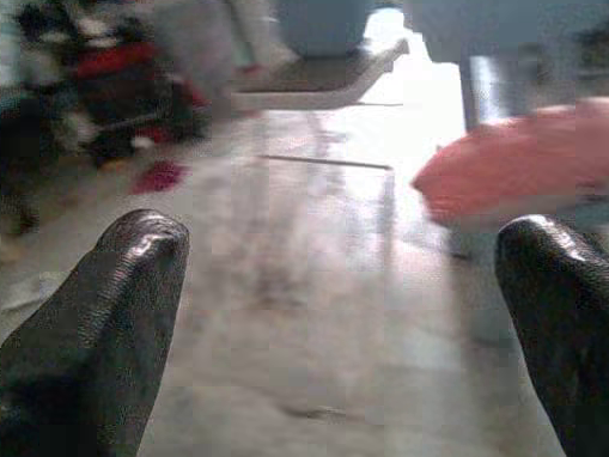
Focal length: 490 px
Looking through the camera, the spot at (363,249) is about 119.3 cm away.
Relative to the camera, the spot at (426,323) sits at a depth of 98.0 cm.
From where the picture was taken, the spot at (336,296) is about 109.8 cm away.
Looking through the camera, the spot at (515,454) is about 79.0 cm away.
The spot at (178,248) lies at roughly 10.3 cm from the camera.
